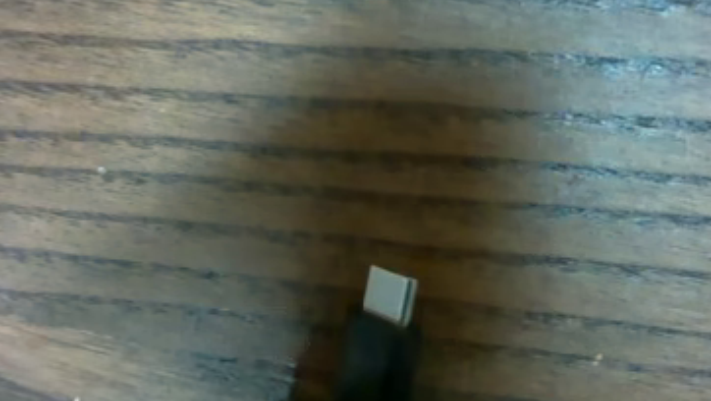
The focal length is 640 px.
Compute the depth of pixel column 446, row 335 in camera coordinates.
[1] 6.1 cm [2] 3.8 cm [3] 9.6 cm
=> 3
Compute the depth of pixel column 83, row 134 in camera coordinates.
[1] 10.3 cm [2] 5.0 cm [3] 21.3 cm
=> 1
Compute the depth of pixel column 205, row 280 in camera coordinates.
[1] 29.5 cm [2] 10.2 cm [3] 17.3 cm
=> 2
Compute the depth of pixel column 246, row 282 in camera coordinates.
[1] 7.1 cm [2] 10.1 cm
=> 2
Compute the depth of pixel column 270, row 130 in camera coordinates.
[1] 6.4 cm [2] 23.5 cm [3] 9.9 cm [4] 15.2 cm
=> 3
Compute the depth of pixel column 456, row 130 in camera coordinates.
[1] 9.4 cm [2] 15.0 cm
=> 1
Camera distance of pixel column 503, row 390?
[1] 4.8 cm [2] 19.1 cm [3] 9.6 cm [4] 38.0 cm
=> 3
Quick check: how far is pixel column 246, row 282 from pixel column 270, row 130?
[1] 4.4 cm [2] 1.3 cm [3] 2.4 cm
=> 3
